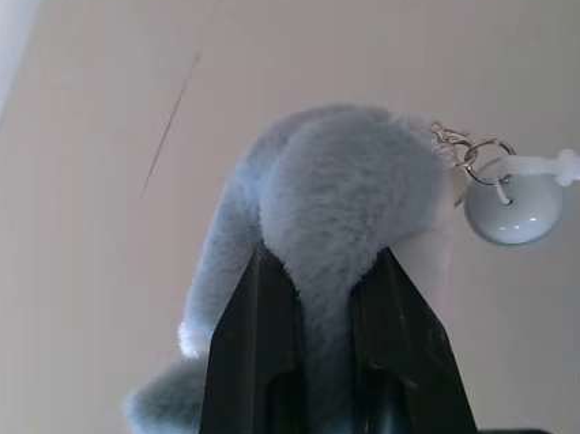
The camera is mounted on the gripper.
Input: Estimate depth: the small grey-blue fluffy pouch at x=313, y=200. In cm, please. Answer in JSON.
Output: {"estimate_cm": 10.9}
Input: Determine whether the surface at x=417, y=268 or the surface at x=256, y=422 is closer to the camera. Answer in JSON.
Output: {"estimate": "surface at x=256, y=422"}
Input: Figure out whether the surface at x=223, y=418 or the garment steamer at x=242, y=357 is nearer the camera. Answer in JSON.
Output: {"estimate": null}
